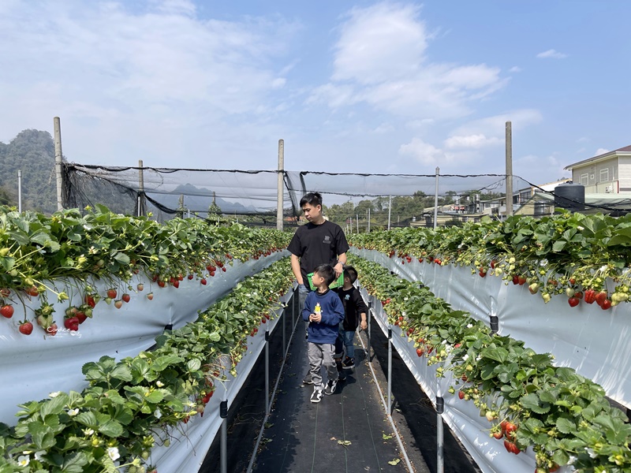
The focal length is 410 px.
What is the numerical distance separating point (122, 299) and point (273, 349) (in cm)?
457

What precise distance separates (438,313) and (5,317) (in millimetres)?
2709

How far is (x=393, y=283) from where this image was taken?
5.18 metres

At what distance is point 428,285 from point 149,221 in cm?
360

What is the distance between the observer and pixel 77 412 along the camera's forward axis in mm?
1433

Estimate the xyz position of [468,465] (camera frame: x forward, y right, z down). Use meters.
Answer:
(3.23, 1.21, 1.82)

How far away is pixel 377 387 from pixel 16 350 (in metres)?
4.20

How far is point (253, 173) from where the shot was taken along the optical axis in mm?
9820

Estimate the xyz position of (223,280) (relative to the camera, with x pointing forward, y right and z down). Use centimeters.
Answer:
(449, -101, 48)

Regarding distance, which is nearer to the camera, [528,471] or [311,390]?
[528,471]

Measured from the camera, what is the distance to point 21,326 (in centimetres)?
171

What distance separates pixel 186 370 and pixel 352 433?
7.61ft

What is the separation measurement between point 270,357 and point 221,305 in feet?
10.0

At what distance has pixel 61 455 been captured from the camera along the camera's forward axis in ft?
4.22

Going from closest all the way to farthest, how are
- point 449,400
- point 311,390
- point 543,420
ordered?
point 543,420
point 449,400
point 311,390

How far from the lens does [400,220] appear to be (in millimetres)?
21547

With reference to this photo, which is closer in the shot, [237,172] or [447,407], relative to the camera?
[447,407]

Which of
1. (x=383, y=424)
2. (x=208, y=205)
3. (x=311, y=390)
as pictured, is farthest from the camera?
(x=208, y=205)

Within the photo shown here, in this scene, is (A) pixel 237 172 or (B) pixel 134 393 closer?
(B) pixel 134 393

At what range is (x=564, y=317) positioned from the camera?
2492 mm

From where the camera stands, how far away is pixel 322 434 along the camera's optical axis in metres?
3.78

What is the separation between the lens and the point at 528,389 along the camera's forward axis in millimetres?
1742

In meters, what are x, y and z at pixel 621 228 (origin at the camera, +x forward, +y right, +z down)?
(2.06, 1.55, -0.04)
